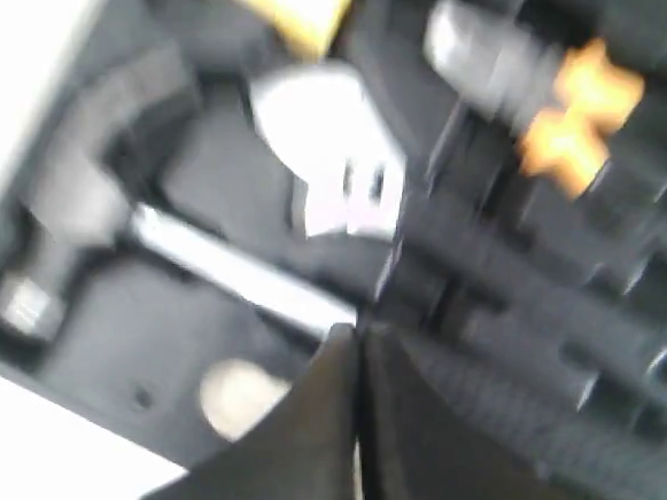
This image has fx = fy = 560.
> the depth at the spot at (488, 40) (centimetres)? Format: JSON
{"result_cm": 23.2}
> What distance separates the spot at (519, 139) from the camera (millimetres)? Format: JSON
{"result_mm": 238}
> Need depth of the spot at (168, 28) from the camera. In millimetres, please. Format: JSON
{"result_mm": 209}
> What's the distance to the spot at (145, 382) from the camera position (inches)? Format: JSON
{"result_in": 8.1}
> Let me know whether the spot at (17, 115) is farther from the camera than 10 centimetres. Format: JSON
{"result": true}
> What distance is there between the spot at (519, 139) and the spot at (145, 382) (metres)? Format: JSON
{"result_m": 0.176}
